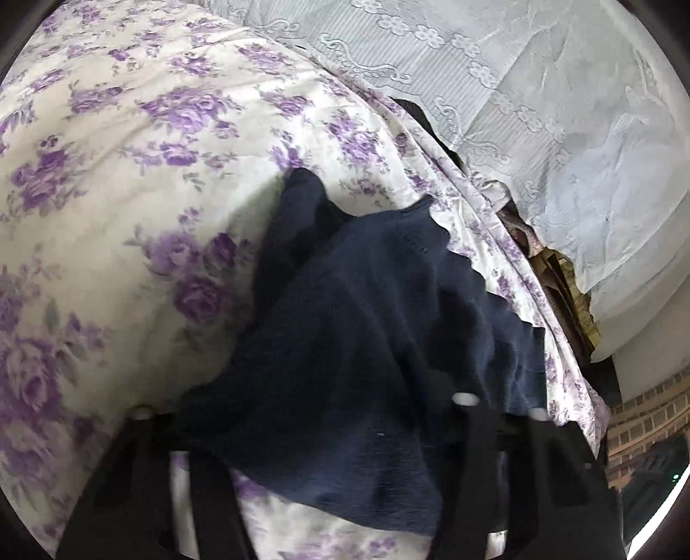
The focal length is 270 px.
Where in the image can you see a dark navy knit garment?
(366,345)

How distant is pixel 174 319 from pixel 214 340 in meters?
0.018

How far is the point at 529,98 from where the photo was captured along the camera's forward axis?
0.283 metres

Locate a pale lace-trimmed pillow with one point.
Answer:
(538, 108)

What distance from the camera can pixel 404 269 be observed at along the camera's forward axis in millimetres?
166

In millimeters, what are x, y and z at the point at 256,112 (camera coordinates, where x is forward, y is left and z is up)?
(152, 59, 120)

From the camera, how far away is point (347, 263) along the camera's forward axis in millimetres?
122

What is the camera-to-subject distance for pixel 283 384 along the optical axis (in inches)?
3.23

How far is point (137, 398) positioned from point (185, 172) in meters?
0.097

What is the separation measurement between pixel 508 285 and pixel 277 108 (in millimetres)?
313

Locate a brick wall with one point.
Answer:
[646, 409]

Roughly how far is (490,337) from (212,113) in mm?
253

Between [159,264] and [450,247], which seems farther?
[450,247]

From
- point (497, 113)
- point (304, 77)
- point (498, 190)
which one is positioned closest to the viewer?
point (304, 77)

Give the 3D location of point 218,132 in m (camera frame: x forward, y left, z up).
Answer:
(0.123, 0.071, 0.087)

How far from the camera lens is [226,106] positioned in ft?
0.451

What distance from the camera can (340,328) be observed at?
0.342 ft

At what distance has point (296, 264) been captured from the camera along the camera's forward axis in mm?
119

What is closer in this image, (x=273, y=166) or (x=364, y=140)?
(x=273, y=166)

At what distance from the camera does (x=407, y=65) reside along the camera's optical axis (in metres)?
0.320
